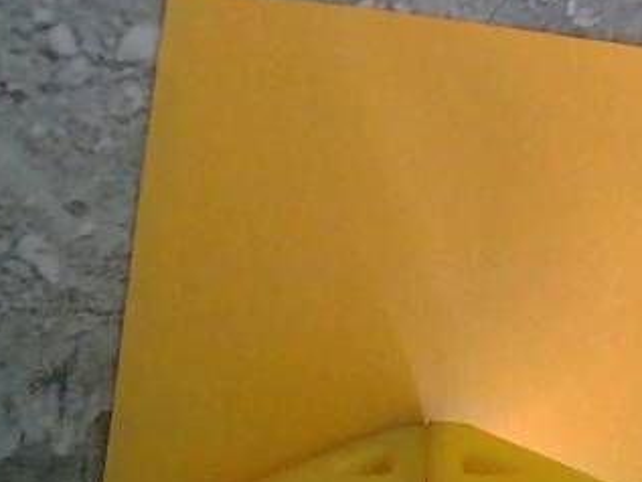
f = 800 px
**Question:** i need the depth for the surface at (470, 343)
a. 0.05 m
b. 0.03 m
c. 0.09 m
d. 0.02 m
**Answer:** c

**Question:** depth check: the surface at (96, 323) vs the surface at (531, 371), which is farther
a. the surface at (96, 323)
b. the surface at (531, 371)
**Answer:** b

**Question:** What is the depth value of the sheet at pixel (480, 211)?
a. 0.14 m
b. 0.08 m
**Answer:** b

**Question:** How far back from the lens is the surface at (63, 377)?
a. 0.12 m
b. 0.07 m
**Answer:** b

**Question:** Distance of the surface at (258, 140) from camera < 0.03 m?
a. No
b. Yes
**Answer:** a

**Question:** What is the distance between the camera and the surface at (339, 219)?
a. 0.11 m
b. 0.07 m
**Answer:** b

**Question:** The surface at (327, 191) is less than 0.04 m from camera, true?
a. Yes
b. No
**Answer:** b

